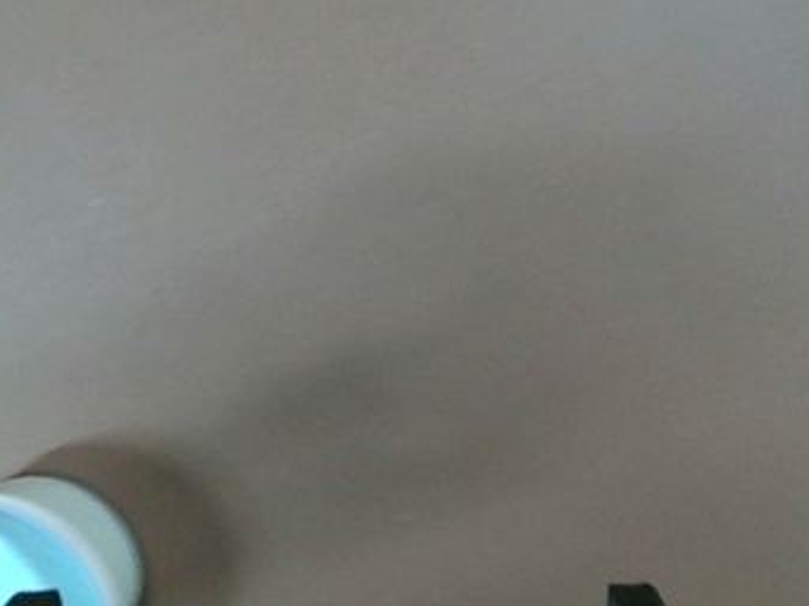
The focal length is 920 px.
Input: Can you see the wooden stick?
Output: no
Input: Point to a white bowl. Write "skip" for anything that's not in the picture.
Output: (x=101, y=552)
